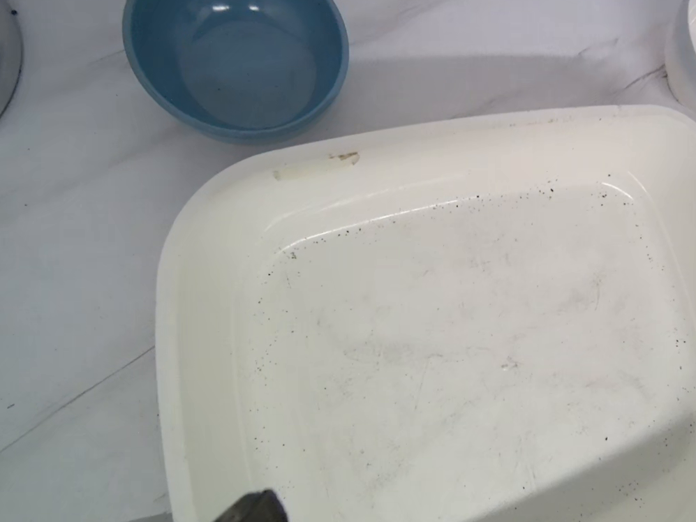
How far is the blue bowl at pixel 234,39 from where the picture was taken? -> 33.6 cm
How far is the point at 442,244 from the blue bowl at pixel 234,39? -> 18.6 cm
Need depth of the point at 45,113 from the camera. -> 32.7 cm
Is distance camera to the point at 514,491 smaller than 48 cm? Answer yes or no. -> yes
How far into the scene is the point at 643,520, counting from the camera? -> 29.2 cm
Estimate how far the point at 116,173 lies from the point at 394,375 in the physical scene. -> 20.0 cm
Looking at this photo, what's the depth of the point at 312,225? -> 31.9 cm
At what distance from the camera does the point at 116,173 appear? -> 32.4 cm
